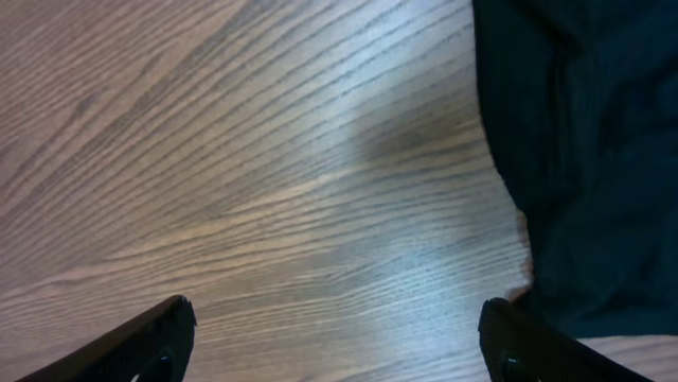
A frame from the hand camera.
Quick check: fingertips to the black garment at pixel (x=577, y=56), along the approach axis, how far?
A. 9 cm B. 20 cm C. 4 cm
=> A. 9 cm
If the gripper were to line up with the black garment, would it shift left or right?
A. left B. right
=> B. right
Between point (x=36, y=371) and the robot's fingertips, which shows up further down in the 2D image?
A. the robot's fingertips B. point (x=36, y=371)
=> B. point (x=36, y=371)
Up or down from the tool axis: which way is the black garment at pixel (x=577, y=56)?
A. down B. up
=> B. up
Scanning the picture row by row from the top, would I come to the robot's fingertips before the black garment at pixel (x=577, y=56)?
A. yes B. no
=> B. no
